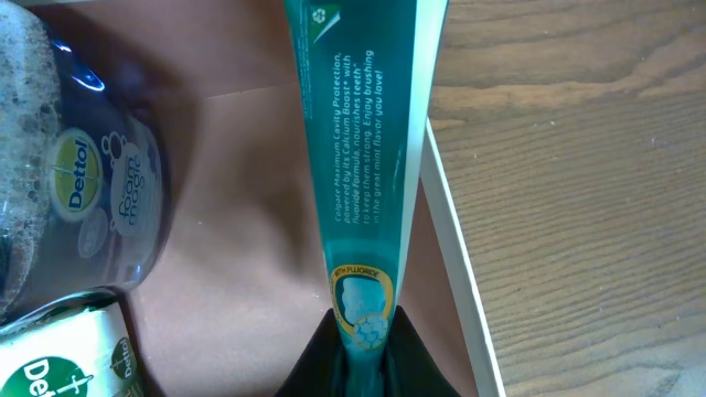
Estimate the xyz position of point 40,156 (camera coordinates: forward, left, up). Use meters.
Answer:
(0.079, 0.070, 0.010)

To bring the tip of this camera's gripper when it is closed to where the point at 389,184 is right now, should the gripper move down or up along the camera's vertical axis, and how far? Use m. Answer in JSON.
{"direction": "up", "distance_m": 0.036}

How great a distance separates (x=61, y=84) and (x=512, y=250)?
21.4cm

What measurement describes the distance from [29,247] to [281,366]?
124mm

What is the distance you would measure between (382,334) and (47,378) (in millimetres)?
135

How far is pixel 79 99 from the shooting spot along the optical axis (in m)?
0.094

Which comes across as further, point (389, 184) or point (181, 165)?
point (181, 165)

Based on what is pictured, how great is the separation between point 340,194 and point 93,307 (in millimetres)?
135

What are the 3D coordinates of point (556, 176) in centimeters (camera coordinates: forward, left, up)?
(22.3, -12.6, 1.4)

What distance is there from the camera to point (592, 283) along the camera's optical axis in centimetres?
22.0

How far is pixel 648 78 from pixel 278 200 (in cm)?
26.7

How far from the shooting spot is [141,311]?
16.4cm

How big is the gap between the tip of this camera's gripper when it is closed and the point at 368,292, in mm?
33

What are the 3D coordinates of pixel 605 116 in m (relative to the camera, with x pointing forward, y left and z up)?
(0.237, -0.167, 0.056)

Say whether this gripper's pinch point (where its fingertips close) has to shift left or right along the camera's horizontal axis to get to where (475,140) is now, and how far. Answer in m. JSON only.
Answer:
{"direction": "right", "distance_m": 0.073}

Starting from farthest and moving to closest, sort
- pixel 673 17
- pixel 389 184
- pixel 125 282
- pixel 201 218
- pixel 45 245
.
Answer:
pixel 673 17
pixel 201 218
pixel 125 282
pixel 45 245
pixel 389 184

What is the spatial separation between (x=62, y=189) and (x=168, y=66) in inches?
3.18

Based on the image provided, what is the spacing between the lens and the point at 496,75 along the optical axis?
0.732 feet

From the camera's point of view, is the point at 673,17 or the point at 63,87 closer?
the point at 63,87

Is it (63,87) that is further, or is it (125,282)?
(125,282)

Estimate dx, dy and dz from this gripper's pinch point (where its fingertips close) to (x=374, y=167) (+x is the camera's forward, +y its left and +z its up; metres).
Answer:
(-0.037, -0.004, 0.039)

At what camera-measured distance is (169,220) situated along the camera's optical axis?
170mm

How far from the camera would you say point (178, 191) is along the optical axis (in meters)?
0.173

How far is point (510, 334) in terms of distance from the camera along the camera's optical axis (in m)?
0.204

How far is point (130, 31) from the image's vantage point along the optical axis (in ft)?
0.391

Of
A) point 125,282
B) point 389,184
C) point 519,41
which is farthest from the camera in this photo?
point 519,41

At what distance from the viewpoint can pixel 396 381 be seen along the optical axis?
66 mm
